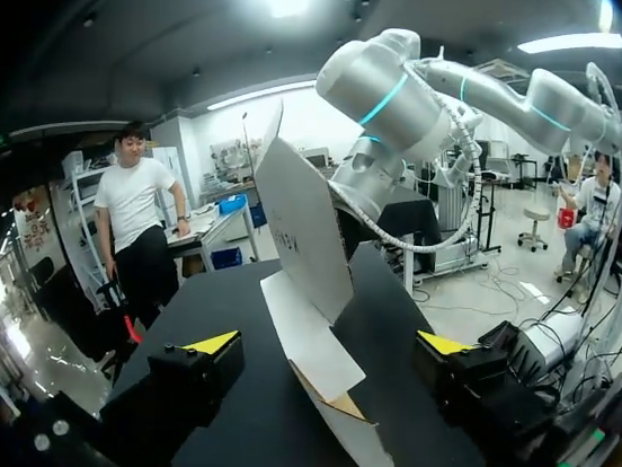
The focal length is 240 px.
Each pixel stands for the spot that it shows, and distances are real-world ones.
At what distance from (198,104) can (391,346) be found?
494.4 cm

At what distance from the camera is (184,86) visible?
11.624ft

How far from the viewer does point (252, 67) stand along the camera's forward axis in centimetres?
354.8

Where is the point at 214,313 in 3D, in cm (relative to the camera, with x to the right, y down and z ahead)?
(-25.7, 20.4, 56.5)

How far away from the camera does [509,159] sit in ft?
11.653

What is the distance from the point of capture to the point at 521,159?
135.89 inches

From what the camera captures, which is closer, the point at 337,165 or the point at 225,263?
the point at 225,263

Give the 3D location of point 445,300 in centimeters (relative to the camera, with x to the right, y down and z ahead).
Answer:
(94.3, 45.9, 142.4)

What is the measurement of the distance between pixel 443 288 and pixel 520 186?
180.50 inches

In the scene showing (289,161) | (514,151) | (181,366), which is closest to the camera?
(181,366)

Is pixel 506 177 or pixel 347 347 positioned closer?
pixel 347 347

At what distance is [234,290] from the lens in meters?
0.656

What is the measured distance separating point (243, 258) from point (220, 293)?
7.480 feet

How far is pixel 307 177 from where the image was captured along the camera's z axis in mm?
126

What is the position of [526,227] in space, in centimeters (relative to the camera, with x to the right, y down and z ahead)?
(276.0, -16.1, 211.6)

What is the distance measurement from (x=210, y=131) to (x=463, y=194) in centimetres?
464.9

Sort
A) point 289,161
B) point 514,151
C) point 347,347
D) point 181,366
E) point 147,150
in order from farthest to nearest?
point 514,151, point 147,150, point 347,347, point 289,161, point 181,366

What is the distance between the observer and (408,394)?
26.3cm

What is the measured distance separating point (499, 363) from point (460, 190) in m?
2.004

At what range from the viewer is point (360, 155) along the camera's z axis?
0.347 m

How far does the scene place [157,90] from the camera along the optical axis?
10.346 ft

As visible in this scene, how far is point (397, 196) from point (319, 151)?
338.0 centimetres

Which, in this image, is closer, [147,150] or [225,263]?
[225,263]
